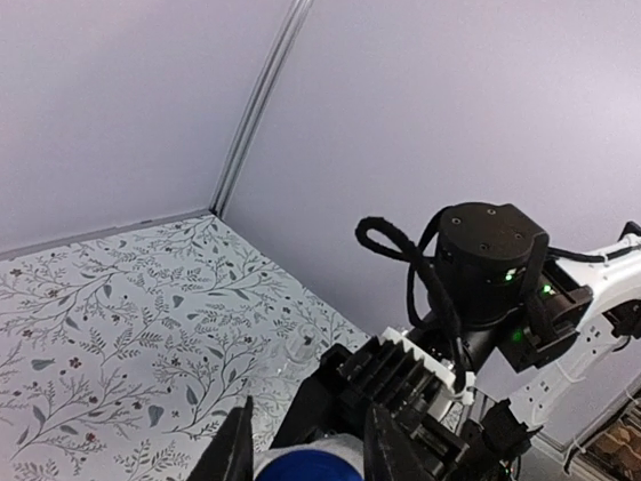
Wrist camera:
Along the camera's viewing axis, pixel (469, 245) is 202 millimeters out.
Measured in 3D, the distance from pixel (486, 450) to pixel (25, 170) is 832 millimeters.
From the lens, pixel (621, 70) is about 499 millimeters away.
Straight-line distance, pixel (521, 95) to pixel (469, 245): 553 millimeters.
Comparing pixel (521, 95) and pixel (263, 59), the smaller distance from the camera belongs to pixel (521, 95).
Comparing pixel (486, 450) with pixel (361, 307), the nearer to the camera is pixel (486, 450).
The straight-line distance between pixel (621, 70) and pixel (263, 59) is 723 millimeters.
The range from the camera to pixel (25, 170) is 468 millimeters.
